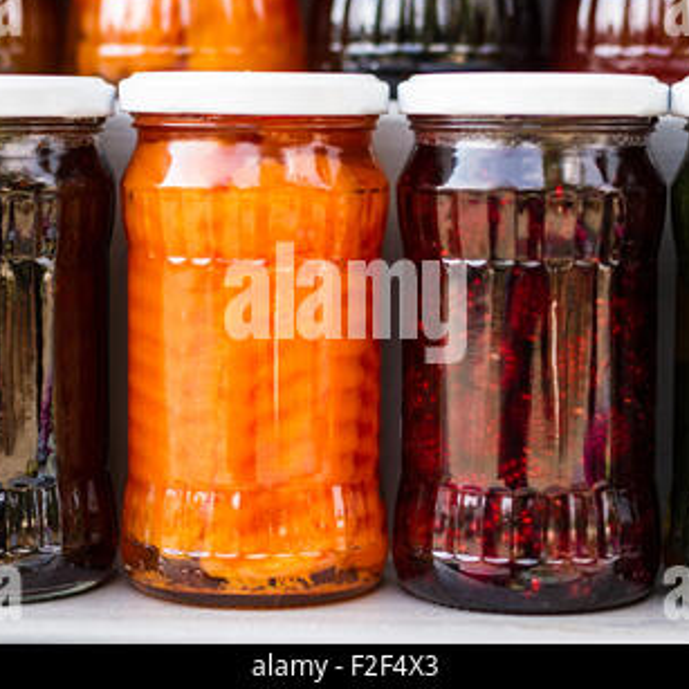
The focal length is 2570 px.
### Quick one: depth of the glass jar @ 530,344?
I'd say 66 cm.

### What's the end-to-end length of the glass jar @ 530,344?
Looks like 14 cm.

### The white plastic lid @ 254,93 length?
It comes to about 7 cm.

